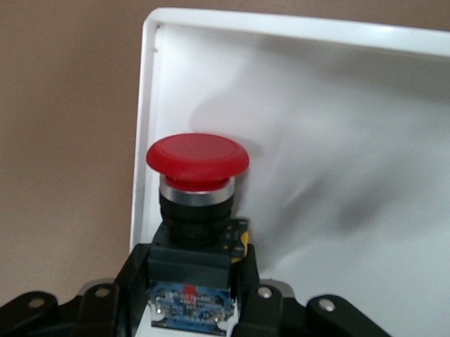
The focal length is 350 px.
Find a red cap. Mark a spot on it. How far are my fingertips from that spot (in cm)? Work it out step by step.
Where the fingertips would meet: at (195, 265), depth ≈ 16.4 cm
Red cap: at (196, 162), depth ≈ 12.9 cm
Forward = object depth - fingertip depth = 12.9 - 16.4 = -3.5 cm
Right of the fingertips ≈ 0.3 cm
Down from the fingertips ≈ -5.0 cm
Total distance = sqrt(forward^2 + right^2 + down^2) = sqrt((-3.5)^2 + 0.3^2 + (-5.0)^2) = 6.1 cm
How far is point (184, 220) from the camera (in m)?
0.134
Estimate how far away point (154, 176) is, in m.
0.171
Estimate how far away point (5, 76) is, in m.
0.327
